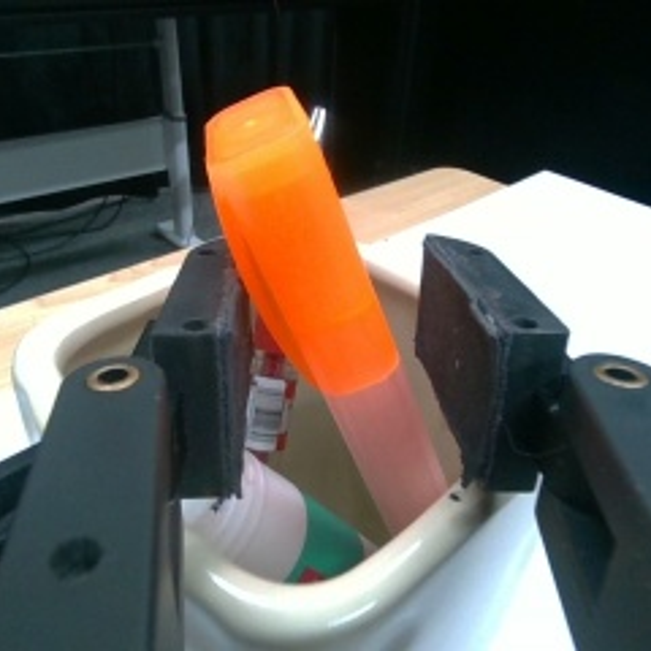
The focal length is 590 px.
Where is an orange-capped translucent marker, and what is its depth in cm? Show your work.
Position in the image: (288, 237)
Opposite edges: (271, 333), (375, 293)
Size in pixels = sqrt((375 - 271)**2 + (333 - 293)**2) = 111 px
Actual size ~ 1.7 cm
Distance = focal length * actual size / size in pixels = 590 * 1.7 / 111 = 9.0 cm
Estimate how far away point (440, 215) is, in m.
0.417
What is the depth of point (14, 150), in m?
1.426
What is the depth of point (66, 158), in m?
1.515
